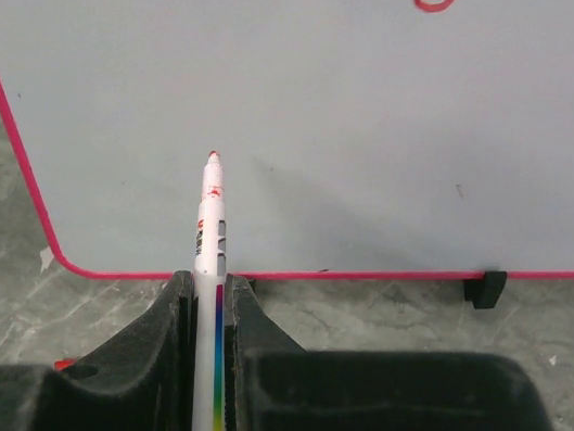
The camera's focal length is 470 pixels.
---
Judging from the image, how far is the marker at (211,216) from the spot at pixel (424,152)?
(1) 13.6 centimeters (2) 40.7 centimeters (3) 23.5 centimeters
(1) 13.6 centimeters
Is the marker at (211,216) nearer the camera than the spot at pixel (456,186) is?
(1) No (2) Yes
(2) Yes
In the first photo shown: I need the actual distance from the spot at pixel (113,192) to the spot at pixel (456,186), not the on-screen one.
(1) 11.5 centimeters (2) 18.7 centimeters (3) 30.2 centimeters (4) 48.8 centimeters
(2) 18.7 centimeters
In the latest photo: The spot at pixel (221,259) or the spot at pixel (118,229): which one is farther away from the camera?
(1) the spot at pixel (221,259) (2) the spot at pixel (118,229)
(2) the spot at pixel (118,229)
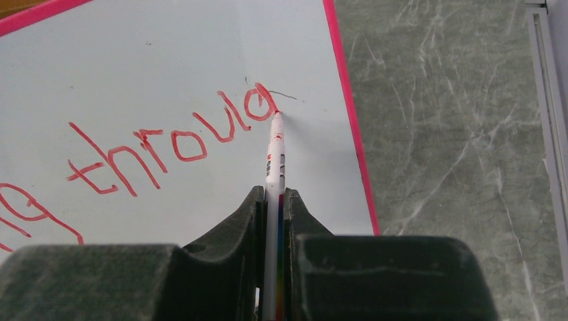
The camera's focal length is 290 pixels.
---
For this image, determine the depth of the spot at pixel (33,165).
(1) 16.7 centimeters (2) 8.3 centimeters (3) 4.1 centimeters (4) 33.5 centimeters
(1) 16.7 centimeters
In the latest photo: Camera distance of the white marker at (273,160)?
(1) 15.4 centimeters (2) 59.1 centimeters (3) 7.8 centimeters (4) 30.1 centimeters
(1) 15.4 centimeters
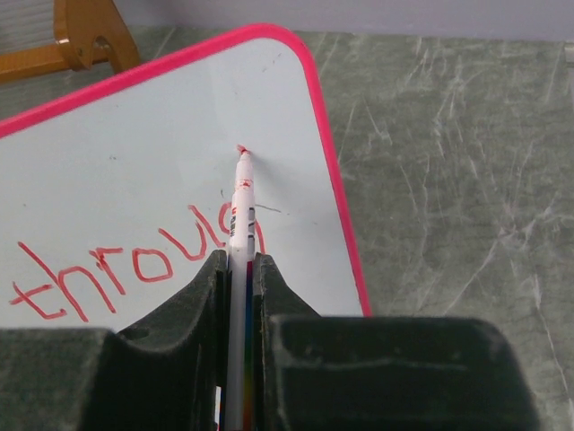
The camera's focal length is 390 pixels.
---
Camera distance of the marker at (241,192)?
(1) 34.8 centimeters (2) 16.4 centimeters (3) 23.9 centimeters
(2) 16.4 centimeters
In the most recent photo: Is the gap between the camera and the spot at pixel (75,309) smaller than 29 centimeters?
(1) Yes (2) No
(1) Yes
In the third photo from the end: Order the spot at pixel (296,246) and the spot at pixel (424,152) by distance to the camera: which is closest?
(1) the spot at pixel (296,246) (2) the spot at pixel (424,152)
(2) the spot at pixel (424,152)
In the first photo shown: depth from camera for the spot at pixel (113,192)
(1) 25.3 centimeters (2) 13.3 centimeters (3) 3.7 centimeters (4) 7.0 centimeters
(1) 25.3 centimeters
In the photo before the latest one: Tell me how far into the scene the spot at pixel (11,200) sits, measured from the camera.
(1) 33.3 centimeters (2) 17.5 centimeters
(2) 17.5 centimeters
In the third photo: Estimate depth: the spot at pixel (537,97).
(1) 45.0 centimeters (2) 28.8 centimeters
(1) 45.0 centimeters
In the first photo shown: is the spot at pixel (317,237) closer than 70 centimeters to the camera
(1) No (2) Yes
(2) Yes
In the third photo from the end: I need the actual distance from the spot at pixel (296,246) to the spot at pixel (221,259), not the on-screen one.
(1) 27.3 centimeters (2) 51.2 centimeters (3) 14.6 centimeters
(3) 14.6 centimeters
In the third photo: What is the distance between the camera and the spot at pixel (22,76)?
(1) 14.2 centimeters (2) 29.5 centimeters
(2) 29.5 centimeters
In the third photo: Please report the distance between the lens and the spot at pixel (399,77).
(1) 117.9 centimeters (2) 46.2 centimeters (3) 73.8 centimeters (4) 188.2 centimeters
(2) 46.2 centimeters
